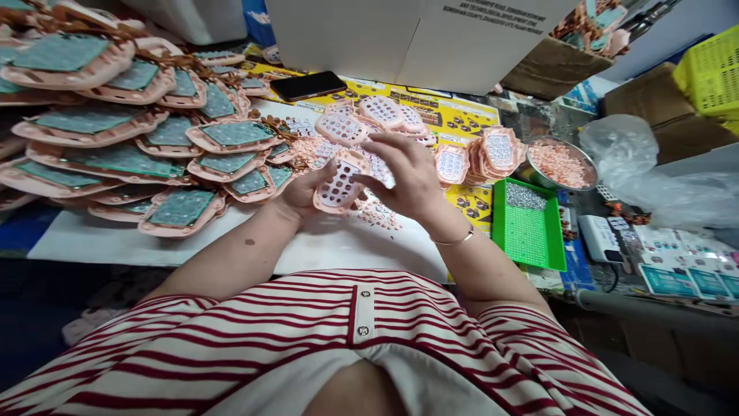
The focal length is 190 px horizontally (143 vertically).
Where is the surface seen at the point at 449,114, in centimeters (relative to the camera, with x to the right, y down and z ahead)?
(21.0, -34.5, 51.9)

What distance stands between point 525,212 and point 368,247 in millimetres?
389

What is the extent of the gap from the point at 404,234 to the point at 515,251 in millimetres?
250

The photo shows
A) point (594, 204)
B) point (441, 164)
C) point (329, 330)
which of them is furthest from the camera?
point (594, 204)

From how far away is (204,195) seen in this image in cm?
26.9

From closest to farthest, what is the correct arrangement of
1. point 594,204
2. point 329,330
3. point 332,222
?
1. point 329,330
2. point 332,222
3. point 594,204

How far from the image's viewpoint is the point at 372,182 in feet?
0.685

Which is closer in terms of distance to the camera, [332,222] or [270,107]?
[332,222]

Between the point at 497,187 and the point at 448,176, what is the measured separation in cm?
16.0

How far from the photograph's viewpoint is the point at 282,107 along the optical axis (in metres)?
0.405

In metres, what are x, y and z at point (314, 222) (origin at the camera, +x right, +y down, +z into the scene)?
(-0.101, 0.032, 0.319)

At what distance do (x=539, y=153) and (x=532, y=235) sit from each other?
0.282 metres

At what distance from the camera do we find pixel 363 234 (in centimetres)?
33.8

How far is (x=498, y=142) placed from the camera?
1.208 ft

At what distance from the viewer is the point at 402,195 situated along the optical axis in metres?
0.193

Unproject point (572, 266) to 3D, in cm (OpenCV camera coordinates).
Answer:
(46.3, 18.0, 43.6)

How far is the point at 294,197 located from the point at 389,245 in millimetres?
202

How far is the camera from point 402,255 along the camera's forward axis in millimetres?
343

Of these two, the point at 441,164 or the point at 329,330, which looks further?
the point at 441,164

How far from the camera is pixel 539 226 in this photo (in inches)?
17.15

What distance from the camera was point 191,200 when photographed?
0.852ft

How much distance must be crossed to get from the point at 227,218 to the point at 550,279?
2.160 ft
